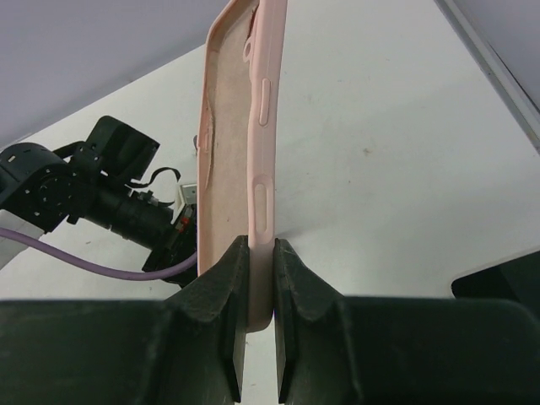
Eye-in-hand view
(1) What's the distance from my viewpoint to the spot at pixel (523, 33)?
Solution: 42.3 centimetres
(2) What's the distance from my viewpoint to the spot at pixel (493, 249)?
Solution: 37.5 centimetres
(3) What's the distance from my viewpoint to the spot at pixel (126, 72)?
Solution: 74.6 centimetres
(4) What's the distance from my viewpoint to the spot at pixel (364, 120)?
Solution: 49.0 centimetres
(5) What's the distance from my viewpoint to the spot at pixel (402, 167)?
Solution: 44.6 centimetres
